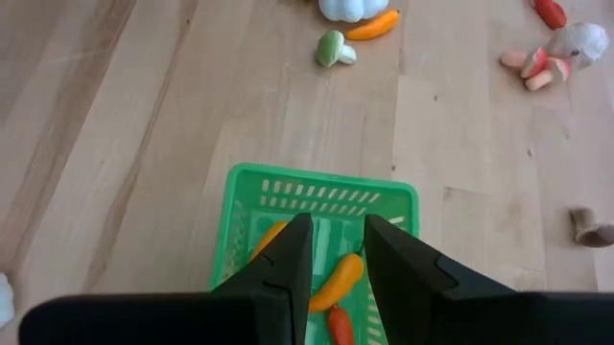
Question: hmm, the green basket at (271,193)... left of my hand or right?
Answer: left

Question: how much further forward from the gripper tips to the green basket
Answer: 8.7 cm

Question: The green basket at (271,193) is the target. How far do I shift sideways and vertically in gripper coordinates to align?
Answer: left: 3.5 cm / down: 2.6 cm

